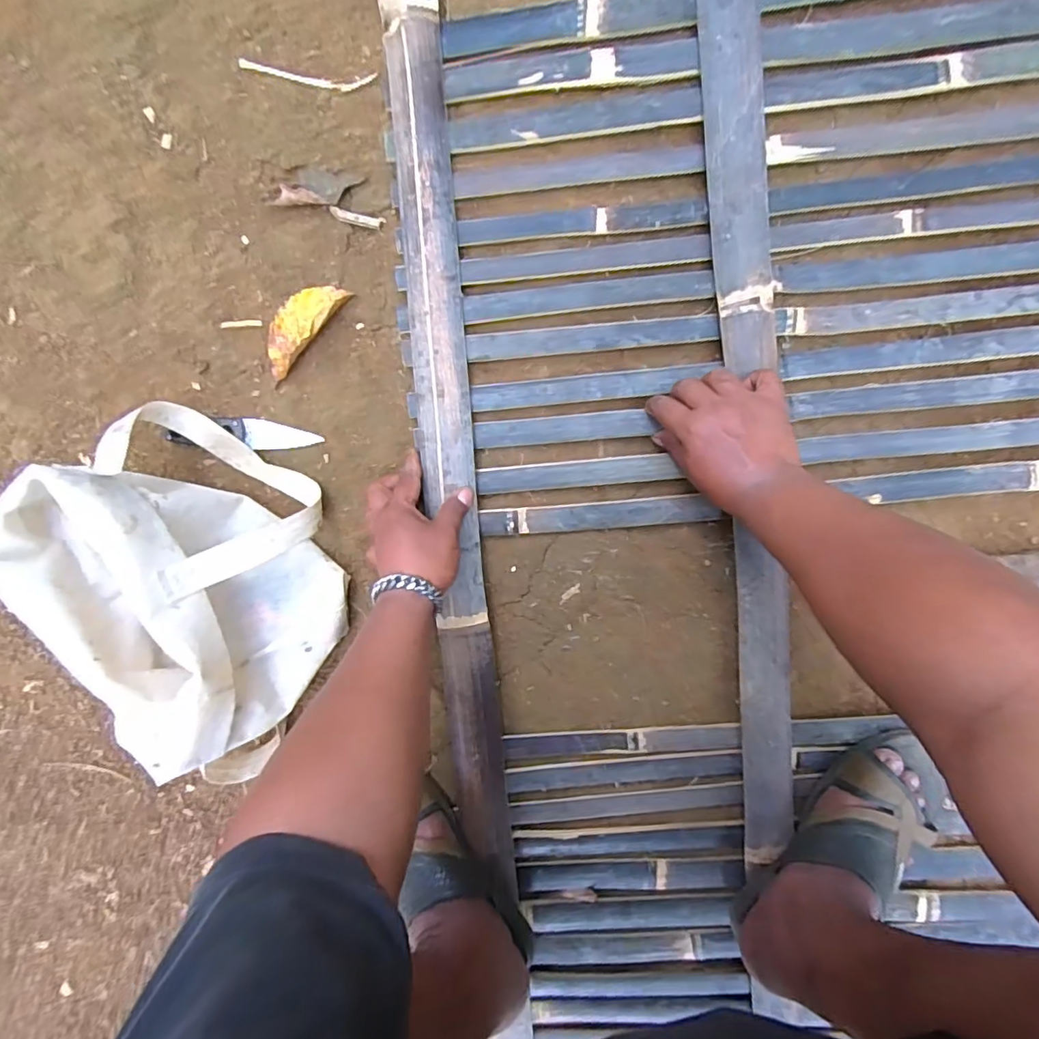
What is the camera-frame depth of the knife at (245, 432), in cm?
53.6
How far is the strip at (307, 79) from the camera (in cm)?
51.0
